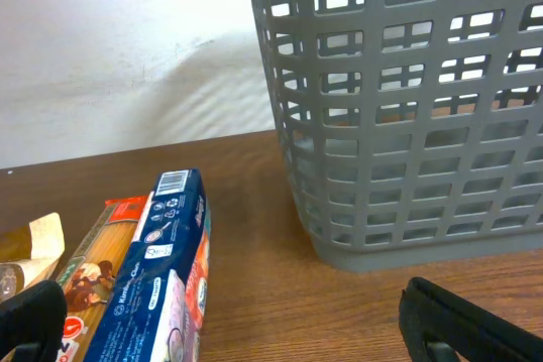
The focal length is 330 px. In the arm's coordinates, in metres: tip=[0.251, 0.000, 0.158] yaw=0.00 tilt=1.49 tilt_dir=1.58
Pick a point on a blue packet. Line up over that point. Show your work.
Blue packet: pixel (161, 272)
Spot straight below the gripper: below the image
Gap right in the image ≈ -0.072 m
Gap up in the image ≈ 0.106 m
Image right, in the arm's axes = (cos(yaw), sin(yaw)) = (cos(0.00), sin(0.00)) = (1.000, 0.000)
Image up, in the arm's axes = (-sin(yaw), cos(yaw)) = (0.000, 1.000)
Move = gap right · image right + gap up · image up = -0.072 · (1.000, 0.000) + 0.106 · (0.000, 1.000) = (-0.072, 0.106) m
Goal = tip + move = (0.251, 0.000) + (-0.072, 0.106) = (0.179, 0.106) m
Distance to move = √((-0.072)² + 0.106²) = 0.128 m
Lined up before the move (within 0.02 m)? 0.128 ≥ 0.02, so no
